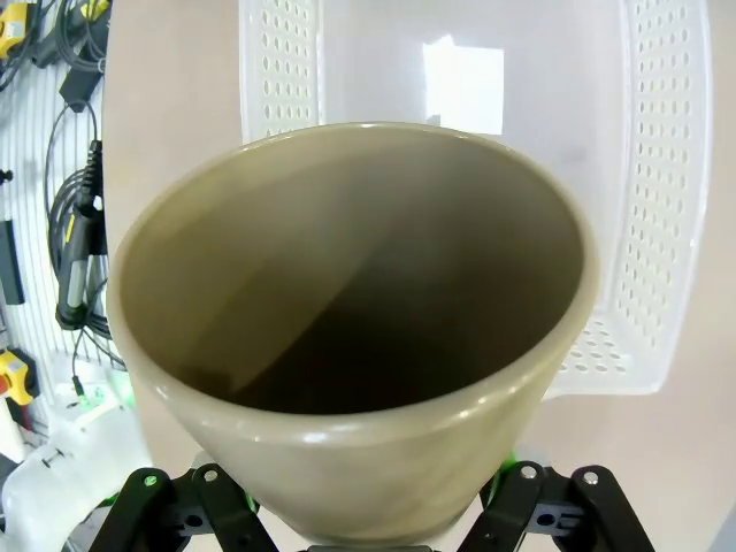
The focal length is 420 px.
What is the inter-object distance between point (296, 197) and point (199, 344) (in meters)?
0.044

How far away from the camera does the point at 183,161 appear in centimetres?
27.1

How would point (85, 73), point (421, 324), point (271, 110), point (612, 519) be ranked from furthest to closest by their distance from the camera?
point (85, 73), point (271, 110), point (421, 324), point (612, 519)

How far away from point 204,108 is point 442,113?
0.162 metres

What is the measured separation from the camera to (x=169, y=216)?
0.273ft

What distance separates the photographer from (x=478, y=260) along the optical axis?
103 mm

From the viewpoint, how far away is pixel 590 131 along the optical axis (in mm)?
213

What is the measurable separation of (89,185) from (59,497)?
0.392 m

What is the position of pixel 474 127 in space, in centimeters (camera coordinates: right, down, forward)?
(6.1, -9.6, 22.8)

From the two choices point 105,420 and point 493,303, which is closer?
point 493,303

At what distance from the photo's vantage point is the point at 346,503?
0.064 meters

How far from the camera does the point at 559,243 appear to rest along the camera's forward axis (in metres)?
0.075

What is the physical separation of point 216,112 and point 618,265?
0.281 m

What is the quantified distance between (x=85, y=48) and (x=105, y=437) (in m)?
0.527

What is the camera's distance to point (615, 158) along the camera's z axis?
0.700ft

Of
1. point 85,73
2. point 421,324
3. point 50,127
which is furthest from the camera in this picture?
point 50,127

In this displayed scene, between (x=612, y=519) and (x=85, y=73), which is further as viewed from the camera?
(x=85, y=73)

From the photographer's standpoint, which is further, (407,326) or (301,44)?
(301,44)

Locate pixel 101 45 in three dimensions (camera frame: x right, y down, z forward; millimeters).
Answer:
(-338, -310, 385)

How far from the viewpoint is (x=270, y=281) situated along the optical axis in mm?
111

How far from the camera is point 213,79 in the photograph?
0.823 ft

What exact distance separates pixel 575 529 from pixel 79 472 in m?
0.570

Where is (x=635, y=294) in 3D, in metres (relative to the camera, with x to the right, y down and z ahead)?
(0.152, 0.002, 0.206)
